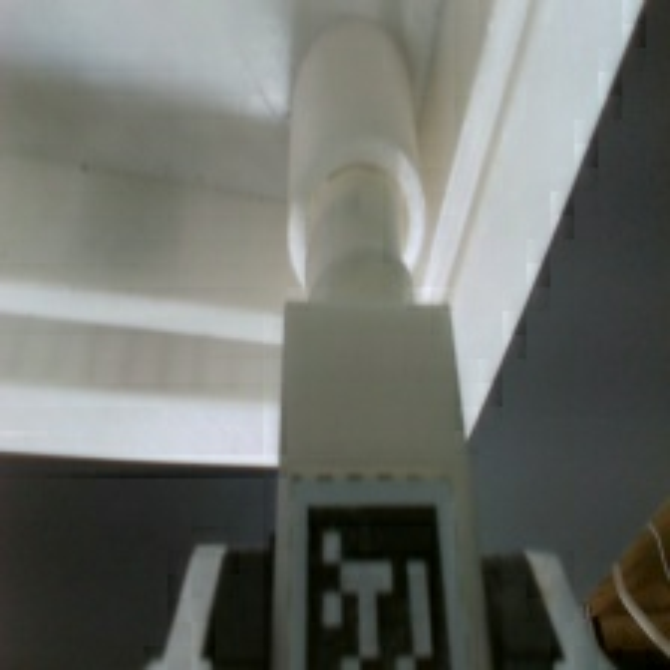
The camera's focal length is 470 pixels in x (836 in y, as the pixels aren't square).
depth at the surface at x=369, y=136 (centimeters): 9.7
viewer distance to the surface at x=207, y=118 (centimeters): 12.9
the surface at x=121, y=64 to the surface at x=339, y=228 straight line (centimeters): 6.9
